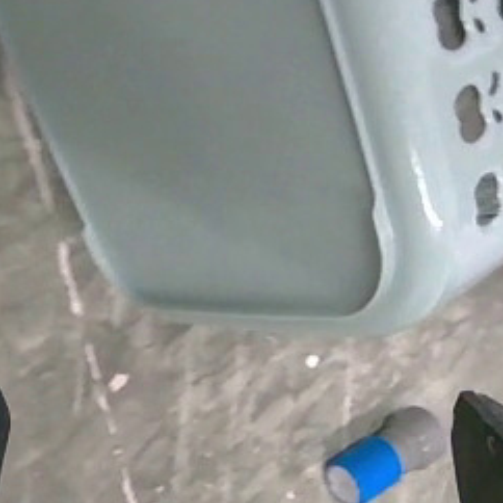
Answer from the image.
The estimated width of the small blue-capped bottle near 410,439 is 1 inch.
